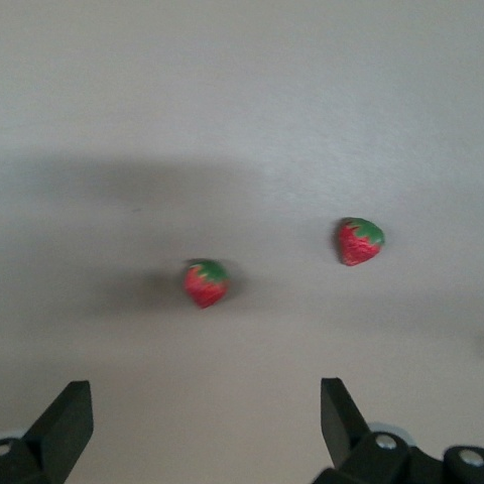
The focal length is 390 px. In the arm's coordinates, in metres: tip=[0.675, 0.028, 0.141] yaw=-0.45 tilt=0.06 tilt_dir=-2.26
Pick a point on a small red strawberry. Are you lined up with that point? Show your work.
Small red strawberry: pixel (206, 277)
Where the gripper would land: (218, 296)
Offset right in the picture: about -0.009 m
Offset up in the picture: about 0.014 m
Picture right, in the arm's axes = (cos(yaw), sin(yaw)) = (cos(-0.45), sin(-0.45)) = (0.900, -0.435)
Picture up, in the arm's axes = (-sin(yaw), cos(yaw)) = (0.435, 0.900)
Move = offset right * picture right + offset up * picture up = -0.009 * (0.900, -0.435) + 0.014 * (0.435, 0.900) = (-0.002, 0.017) m
Goal = tip + move = (0.675, 0.028) + (-0.002, 0.017) = (0.673, 0.045) m
Distance to move = sqrt((-0.002)^2 + 0.017^2) = 0.017 m
Lined up (within 0.02 m)? 0.017 < 0.02, so yes
